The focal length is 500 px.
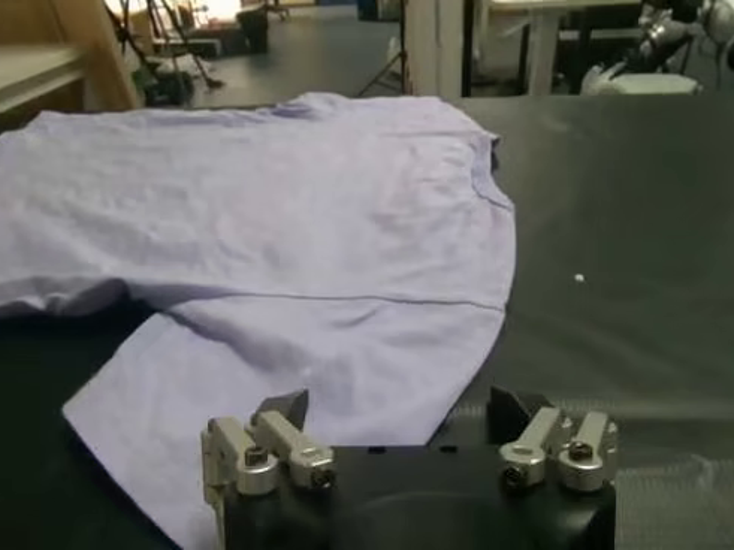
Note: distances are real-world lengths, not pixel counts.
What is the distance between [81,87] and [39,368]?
115.6 cm

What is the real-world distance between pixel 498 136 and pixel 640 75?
250.5 centimetres

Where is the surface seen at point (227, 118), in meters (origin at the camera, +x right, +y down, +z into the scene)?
(-0.164, -0.184, 0.589)

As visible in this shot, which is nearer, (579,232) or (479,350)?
(479,350)

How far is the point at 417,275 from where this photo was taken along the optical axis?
0.309 metres

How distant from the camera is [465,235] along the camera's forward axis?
0.346 meters

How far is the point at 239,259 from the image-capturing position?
338 mm

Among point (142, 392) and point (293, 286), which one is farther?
point (293, 286)

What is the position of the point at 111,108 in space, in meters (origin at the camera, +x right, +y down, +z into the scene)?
(-0.614, -0.401, 1.204)

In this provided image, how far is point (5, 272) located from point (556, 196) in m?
0.408

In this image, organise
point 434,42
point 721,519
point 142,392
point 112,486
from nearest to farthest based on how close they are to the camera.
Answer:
1. point 721,519
2. point 112,486
3. point 142,392
4. point 434,42

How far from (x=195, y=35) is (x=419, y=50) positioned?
4.255 m

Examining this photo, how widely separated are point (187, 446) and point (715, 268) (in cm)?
32.3

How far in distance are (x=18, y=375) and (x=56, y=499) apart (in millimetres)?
96

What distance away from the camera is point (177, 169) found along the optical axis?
0.479m

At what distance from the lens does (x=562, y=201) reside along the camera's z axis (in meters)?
0.392

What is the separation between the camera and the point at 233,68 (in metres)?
4.401

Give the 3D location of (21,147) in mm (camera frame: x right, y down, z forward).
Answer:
(-381, -141, 553)

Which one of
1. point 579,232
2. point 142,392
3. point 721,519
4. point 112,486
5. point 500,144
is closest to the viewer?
point 721,519

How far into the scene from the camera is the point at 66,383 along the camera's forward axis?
263mm

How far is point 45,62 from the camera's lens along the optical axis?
104.6 cm

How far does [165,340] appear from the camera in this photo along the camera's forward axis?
10.66 inches

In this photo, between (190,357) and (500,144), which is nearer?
(190,357)
